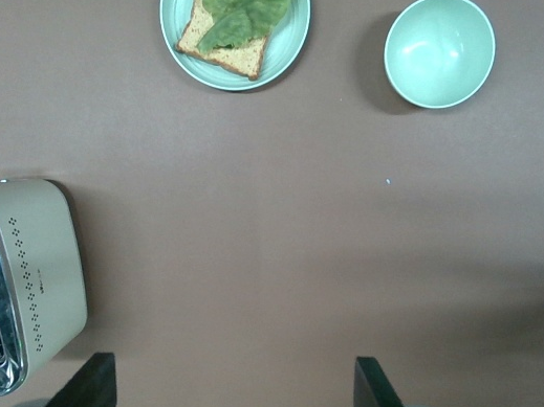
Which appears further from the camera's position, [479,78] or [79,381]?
[479,78]

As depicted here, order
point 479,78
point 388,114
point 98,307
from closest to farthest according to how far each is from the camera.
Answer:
point 479,78 → point 388,114 → point 98,307

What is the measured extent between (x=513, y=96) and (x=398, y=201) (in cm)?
20.9

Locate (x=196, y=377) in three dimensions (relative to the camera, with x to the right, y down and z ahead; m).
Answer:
(-0.121, 0.279, 0.631)

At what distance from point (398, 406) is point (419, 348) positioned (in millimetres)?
564

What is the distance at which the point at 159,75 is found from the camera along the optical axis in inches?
22.75

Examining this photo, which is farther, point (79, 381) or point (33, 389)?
point (33, 389)

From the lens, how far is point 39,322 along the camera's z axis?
48.1 cm

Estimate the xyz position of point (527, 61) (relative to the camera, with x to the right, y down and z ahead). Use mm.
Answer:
(348, -193, 569)

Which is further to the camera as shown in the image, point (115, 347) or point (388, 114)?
point (115, 347)

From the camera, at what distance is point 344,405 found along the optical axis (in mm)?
633

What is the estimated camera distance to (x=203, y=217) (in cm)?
60.1

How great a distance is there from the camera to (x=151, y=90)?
0.580m

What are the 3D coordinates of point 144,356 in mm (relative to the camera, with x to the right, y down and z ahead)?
(-204, 244, 629)

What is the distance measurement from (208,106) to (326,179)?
0.652 feet

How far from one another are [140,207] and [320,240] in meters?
0.271

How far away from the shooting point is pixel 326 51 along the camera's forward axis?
571 millimetres

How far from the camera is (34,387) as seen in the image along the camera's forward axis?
0.638 meters

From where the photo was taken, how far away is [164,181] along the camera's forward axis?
0.595 meters

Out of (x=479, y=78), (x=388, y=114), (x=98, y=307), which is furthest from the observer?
(x=98, y=307)

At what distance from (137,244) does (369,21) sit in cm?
45.8

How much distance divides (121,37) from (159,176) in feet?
0.657

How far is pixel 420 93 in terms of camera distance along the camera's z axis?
21.97 inches
